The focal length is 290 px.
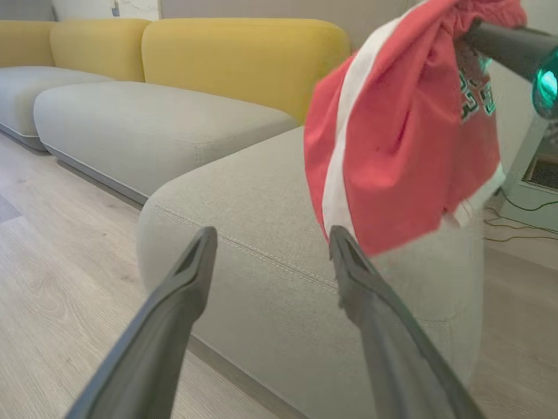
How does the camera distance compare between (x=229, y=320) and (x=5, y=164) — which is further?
(x=5, y=164)

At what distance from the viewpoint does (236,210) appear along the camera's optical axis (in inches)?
17.40

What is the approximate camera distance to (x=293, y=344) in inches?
14.68

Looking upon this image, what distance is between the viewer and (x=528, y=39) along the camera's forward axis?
0.543 feet

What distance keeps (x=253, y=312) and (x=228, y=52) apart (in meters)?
1.196

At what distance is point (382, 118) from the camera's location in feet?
0.656

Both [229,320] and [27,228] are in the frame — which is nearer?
[229,320]

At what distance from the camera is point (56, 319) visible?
25.95 inches

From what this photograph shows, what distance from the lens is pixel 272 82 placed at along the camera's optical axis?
3.782 feet

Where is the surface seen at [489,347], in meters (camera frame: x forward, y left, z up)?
(0.679, -0.514, -0.338)

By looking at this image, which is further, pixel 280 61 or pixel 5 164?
pixel 5 164

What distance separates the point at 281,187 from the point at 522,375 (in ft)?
2.291

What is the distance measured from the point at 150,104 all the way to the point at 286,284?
0.930 metres

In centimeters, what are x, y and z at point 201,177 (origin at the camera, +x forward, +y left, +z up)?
(53.9, 14.7, 6.2)

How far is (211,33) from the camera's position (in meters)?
1.255

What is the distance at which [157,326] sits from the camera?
7.0cm

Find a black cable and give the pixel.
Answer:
[550,239]

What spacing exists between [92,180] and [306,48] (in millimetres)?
1081
